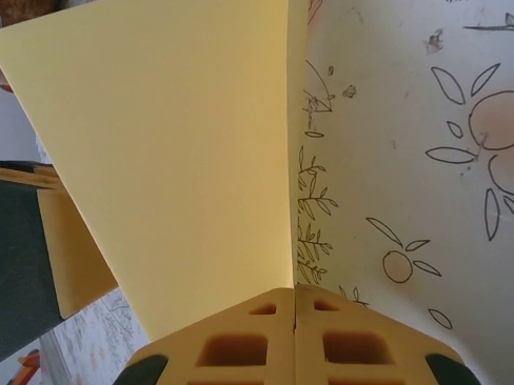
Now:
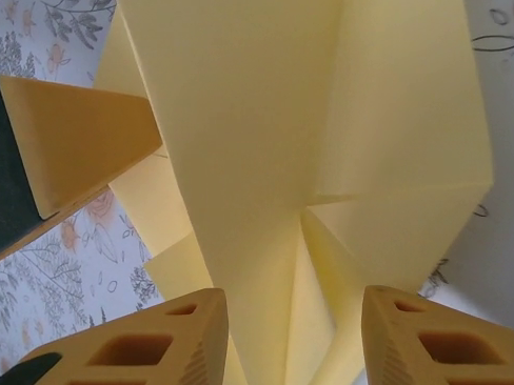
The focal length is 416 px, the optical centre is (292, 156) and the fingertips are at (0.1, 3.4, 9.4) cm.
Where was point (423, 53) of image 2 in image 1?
[389, 157]
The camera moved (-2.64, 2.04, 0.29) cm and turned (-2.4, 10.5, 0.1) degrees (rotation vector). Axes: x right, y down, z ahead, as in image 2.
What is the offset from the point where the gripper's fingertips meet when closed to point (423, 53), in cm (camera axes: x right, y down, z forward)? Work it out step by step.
In image 1: (389, 157)
Lens distortion: small
Without the rotation = (389, 157) rotated by (2.4, -10.5, -0.1) degrees = (311, 140)
Disparity in x = 311 - 423 = -112 px
Pixels from centre = 311 - 292 = 19 px
Depth = (focal length * move right - pixels from centre * move ahead) / disparity = (416 * (-2.64) - 19 * 0.29) / (-112) = (-1098.24 - 5.51) / (-112) = -1103.75 / (-112) = 9.9 cm
Right of the camera = (x - centre x) * depth / focal length = (423 - 292) * 9.9 / 416 = 3.1 cm
Down from the camera = (y - centre y) * depth / focal length = (53 - 156) * 9.9 / 416 = -2.5 cm
Offset = (right, down, depth) - fingertips = (3.1, -2.5, 9.9) - (0.1, 3.4, 9.4) = (3.0, -5.9, 0.5) cm
Would the fingertips close on that exact spot? no
